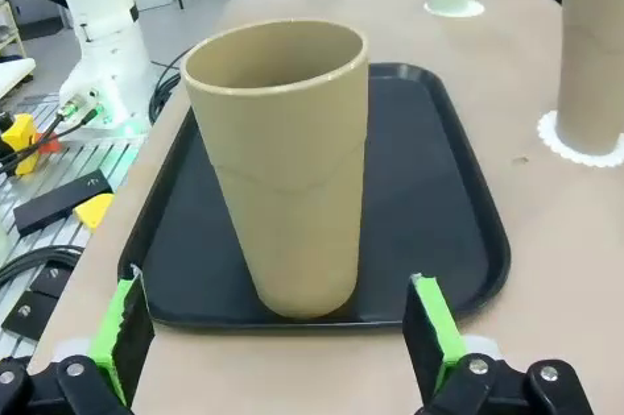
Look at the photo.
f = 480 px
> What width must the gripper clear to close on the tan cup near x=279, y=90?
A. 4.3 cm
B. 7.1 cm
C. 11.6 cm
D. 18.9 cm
B. 7.1 cm
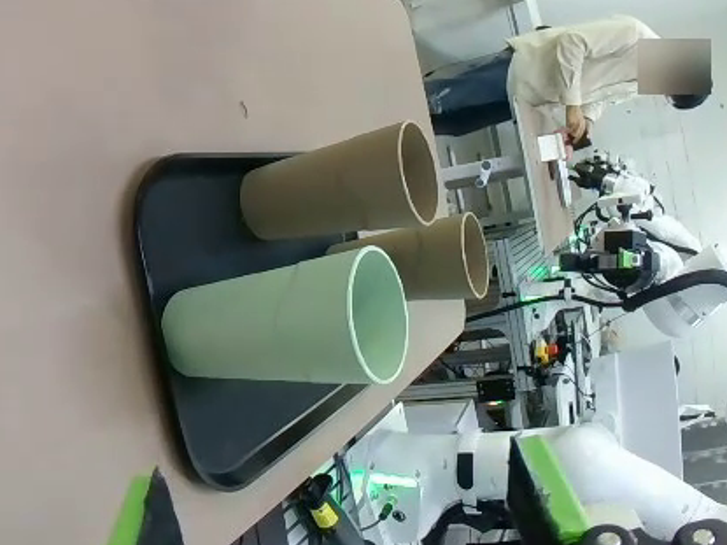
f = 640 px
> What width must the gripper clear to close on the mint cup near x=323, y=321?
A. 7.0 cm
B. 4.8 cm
A. 7.0 cm
